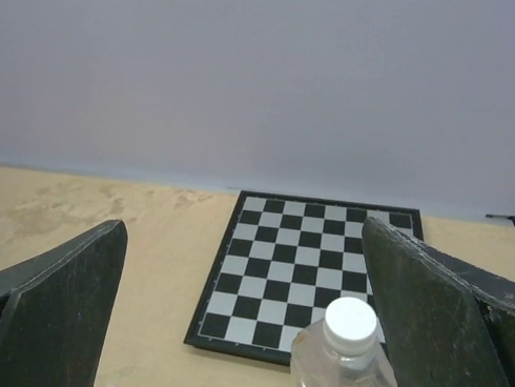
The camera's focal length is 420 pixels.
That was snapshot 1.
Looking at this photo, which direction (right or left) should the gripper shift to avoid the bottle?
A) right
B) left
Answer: B
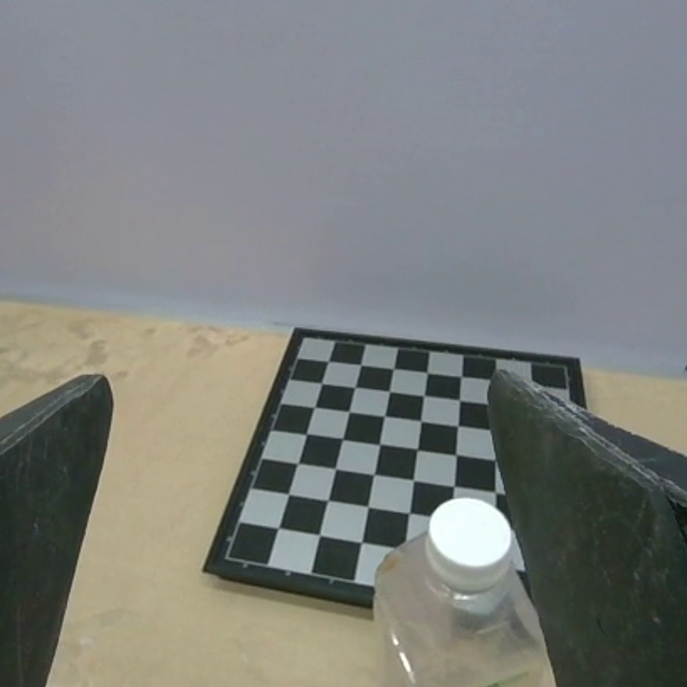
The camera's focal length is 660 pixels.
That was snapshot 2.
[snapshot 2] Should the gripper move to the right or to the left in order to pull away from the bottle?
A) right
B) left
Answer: B
